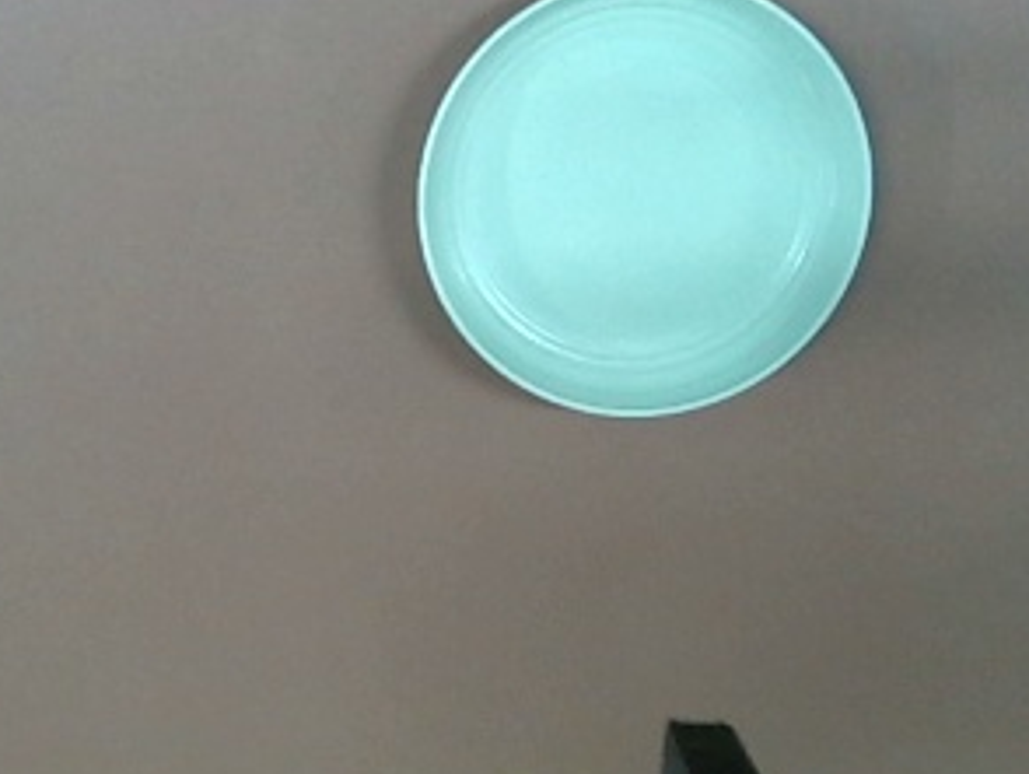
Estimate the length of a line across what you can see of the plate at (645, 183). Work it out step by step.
True span ≈ 19.8 cm
Opposite edges: (421, 194), (869, 194)
Apparent span = 869 - 421 = 448 px
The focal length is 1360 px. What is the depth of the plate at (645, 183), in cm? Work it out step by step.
Depth = focal length × true span / apparent span = 1360 × 19.8 / 448 = 60.1 cm
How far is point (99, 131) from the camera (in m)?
0.62
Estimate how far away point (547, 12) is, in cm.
58.4
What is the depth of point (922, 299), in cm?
63.1
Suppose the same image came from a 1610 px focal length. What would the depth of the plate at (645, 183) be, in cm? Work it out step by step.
Depth = focal length × true span / apparent span = 1610 × 19.8 / 448 = 71.2 cm
